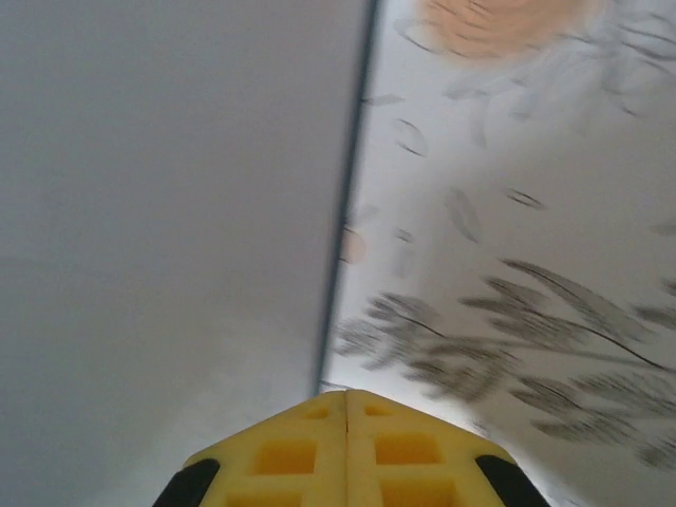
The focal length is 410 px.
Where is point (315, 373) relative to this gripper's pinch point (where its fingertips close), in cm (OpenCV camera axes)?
(-0.9, 0.1, 3.4)

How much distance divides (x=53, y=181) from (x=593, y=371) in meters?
0.182

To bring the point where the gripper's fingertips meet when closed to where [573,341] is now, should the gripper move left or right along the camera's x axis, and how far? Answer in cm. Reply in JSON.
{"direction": "right", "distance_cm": 4.6}

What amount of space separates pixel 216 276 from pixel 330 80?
0.073 metres

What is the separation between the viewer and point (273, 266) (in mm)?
132

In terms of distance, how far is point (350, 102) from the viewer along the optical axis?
11.7 centimetres

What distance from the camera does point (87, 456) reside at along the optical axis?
0.161m

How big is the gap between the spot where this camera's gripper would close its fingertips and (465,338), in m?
0.032

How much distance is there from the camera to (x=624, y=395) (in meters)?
0.078

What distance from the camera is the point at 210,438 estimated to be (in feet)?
0.478

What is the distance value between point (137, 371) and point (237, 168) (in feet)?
0.283

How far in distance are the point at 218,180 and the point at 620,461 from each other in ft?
0.423

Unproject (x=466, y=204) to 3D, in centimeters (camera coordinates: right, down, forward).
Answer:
(2.9, -1.1, 9.6)

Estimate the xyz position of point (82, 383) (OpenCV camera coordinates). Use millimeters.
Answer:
(-101, 51, 159)

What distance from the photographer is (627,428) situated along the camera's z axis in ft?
0.255

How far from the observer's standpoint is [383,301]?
4.36 inches

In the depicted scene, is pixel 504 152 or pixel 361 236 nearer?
pixel 504 152

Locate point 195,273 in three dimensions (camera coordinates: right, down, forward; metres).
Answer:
(-0.051, 0.007, 0.144)

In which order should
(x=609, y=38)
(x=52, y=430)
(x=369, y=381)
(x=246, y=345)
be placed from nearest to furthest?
(x=609, y=38) < (x=369, y=381) < (x=246, y=345) < (x=52, y=430)

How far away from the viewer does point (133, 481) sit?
15.8 centimetres

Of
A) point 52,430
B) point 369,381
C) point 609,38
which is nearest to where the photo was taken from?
point 609,38

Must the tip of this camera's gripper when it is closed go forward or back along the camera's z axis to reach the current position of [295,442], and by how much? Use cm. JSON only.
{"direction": "back", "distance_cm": 2.2}

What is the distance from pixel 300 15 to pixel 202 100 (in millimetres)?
43

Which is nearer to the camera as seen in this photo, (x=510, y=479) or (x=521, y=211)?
(x=510, y=479)

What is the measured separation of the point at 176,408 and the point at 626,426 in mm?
138

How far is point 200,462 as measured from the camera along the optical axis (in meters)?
0.063

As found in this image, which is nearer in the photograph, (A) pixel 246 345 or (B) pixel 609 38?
(B) pixel 609 38
